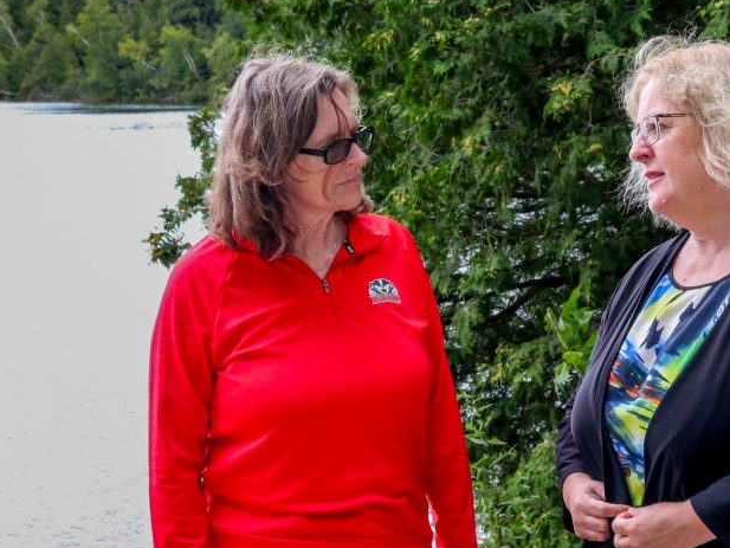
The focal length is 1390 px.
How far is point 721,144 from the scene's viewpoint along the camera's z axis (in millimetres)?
2104

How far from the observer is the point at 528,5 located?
8.13 meters

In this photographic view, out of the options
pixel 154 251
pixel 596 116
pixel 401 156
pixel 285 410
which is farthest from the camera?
pixel 154 251

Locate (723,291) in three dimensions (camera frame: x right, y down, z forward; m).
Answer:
(0.53, 0.03, 2.07)

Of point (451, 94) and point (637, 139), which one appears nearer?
point (637, 139)

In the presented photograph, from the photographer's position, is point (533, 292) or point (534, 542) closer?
point (534, 542)

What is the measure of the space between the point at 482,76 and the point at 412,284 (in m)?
6.13

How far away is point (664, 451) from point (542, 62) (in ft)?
21.5

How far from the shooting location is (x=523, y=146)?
27.4 ft

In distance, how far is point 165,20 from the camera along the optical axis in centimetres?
4743

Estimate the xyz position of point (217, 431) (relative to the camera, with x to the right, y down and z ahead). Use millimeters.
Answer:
(-236, 251, 2213)

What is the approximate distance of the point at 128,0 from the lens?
178 feet

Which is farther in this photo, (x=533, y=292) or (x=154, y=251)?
(x=154, y=251)

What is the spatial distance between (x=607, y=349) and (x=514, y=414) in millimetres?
6823

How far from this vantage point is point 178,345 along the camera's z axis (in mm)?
2203

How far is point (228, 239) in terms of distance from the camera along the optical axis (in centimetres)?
226

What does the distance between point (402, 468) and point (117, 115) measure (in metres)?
51.1

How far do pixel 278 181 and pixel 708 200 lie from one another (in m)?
0.68

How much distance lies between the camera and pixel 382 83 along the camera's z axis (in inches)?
411

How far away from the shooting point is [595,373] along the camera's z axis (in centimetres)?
227

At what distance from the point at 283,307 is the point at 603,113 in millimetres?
5926

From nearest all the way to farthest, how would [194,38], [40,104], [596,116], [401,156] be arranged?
[596,116], [401,156], [194,38], [40,104]

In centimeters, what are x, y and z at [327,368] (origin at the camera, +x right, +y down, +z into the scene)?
(-6, 15, 220)
